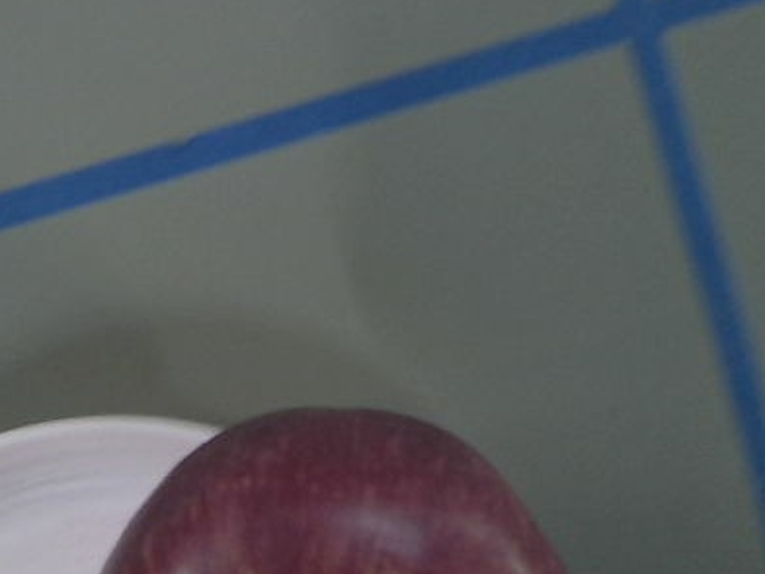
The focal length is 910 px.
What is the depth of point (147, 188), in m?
0.261
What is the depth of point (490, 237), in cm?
26.6
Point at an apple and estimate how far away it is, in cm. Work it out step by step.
Pixel: (315, 528)
Endpoints: (127, 527), (535, 527)
Apparent size = 535 - 127 = 408 px
True size: about 6.9 cm
Depth = focal length * true size / apparent size = 910 * 6.9 / 408 = 15.4 cm
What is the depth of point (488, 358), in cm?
26.4
